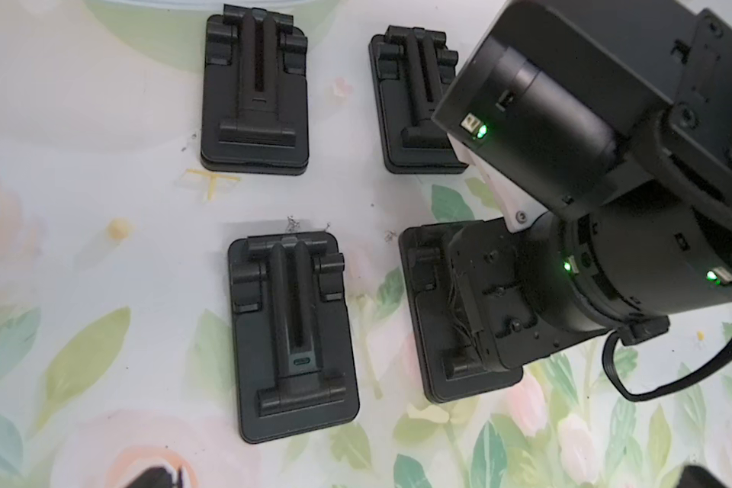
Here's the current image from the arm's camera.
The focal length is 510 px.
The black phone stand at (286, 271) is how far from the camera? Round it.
I'd estimate 31 cm.
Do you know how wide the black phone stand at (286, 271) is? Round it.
Looks like 7 cm.
